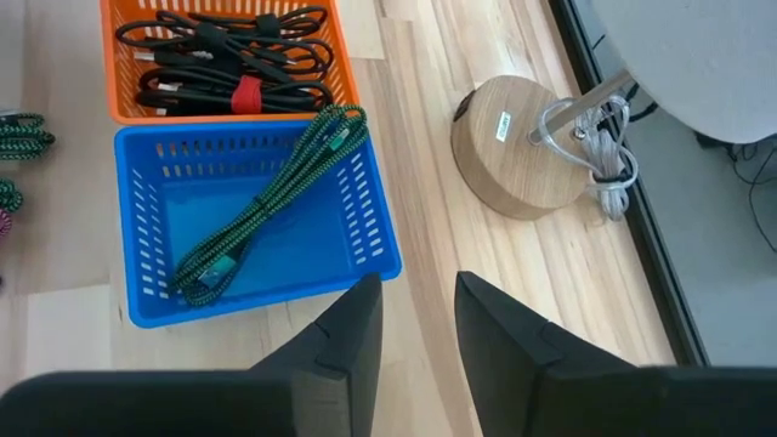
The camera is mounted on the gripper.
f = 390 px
Operator: After a 3 in push forward along its pointing axis, is the end effector still shy of the blue basket near (378, 244)? True or false?
Robot: True
Operator: distance left right from fingers to the blue basket near (378, 244) in inches? Digits only. Use signs: + is left.
Robot: 0.6
